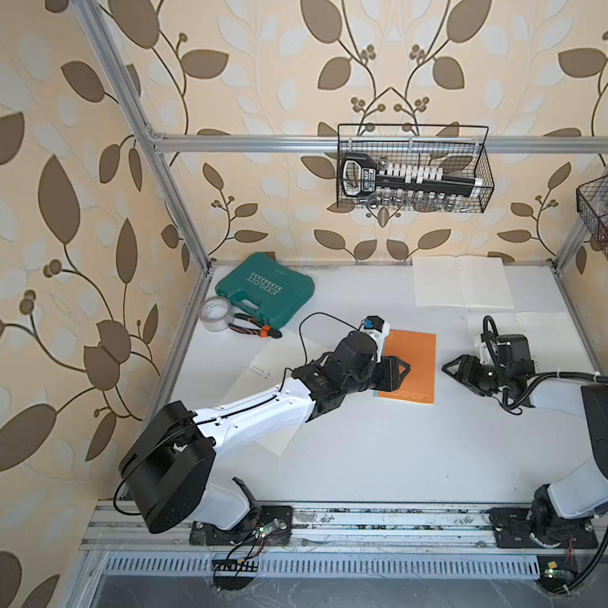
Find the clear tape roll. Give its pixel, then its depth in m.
(217, 313), 1.103 m
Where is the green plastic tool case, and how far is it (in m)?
(259, 287), 1.106 m
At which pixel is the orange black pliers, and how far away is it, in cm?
(264, 331), 105.3 cm
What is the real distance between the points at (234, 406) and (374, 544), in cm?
46.4
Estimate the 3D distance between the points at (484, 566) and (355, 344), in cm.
50.8
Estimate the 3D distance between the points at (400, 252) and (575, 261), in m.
0.564
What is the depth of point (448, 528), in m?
0.765
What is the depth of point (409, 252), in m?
1.237
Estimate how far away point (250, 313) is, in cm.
107.3
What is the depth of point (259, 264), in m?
1.194
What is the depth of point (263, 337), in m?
1.047
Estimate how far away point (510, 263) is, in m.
1.247
